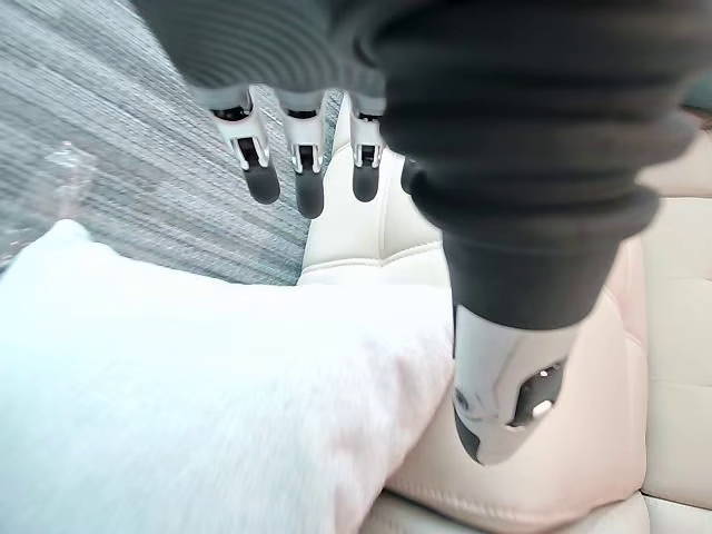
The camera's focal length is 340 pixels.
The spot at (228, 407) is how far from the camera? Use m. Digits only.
0.127

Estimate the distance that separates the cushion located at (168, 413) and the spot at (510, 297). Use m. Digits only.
0.125

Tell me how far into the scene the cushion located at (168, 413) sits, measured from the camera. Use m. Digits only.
0.124

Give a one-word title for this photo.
Sofa

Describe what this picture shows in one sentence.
A black and white robot hand is open above a cream, leather-like sofa with a fluffy white pillow-like item on it, beside a grey streaked floor.

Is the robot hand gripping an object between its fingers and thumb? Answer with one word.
No

